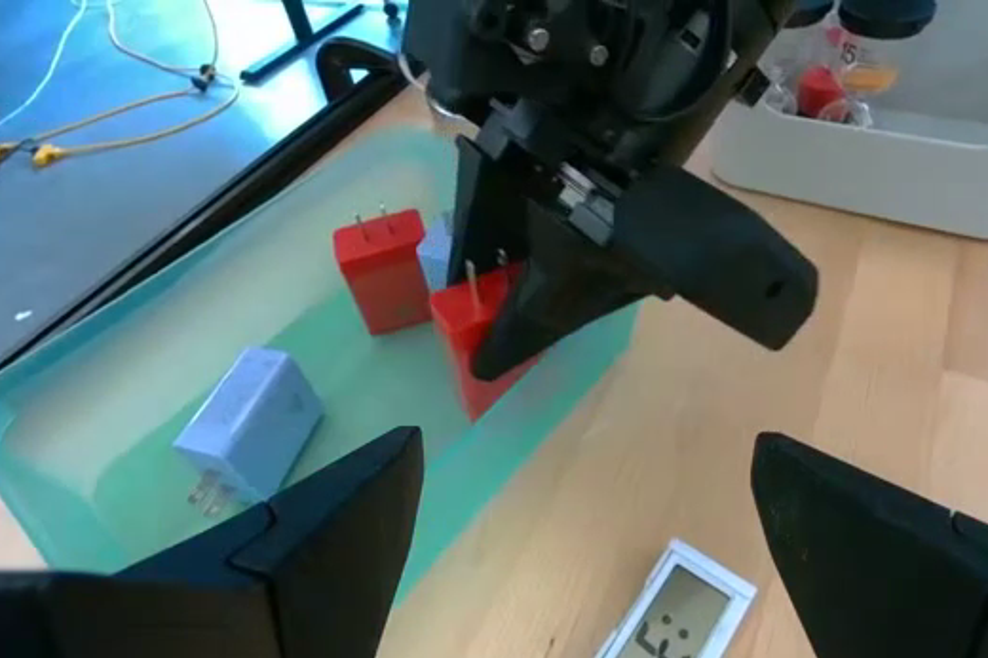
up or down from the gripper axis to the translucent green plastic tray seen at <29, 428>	Down.
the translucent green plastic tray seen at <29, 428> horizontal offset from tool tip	Left by 23 centimeters.
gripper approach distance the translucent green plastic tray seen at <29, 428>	14 centimeters.
